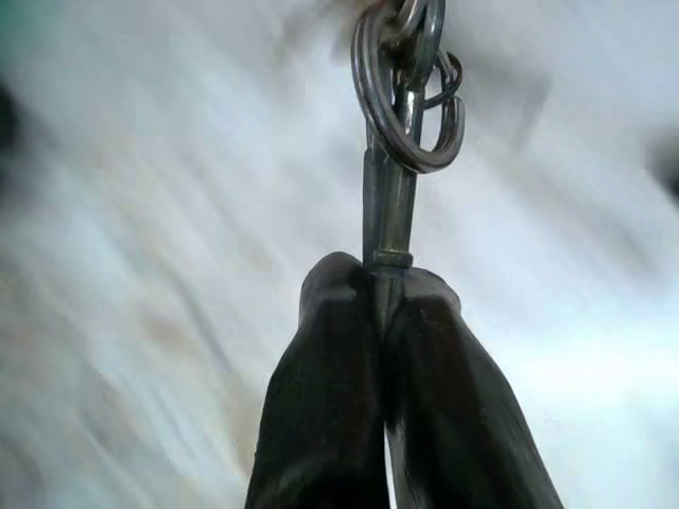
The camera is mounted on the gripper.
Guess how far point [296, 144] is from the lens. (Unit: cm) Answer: 86.0 centimeters
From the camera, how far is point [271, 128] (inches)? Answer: 34.9 inches
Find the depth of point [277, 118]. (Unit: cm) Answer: 87.5 centimeters
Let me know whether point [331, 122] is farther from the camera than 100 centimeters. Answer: No
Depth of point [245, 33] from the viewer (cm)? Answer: 88.6 centimeters
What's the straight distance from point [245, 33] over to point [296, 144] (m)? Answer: 0.264 meters
